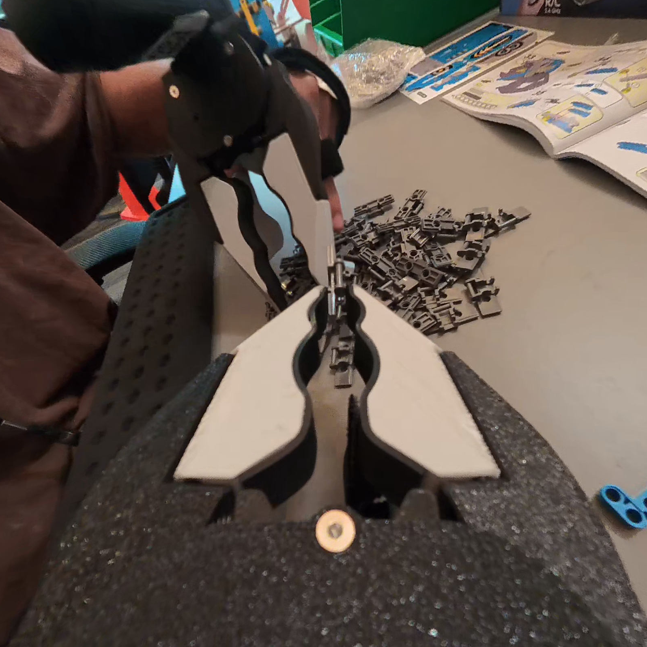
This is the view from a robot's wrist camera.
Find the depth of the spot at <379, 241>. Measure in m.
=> 0.261 m
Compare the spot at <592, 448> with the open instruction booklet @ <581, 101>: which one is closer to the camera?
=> The spot at <592, 448>
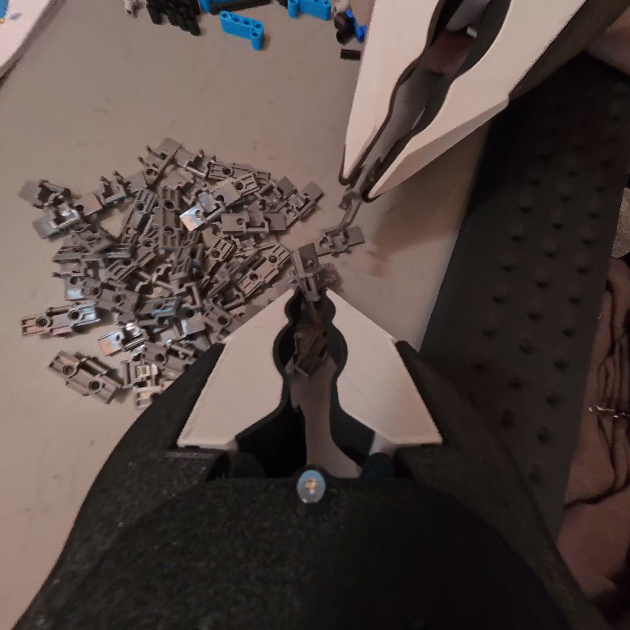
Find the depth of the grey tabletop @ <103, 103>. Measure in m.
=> 0.176 m
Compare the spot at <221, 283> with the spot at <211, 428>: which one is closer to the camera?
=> The spot at <211, 428>
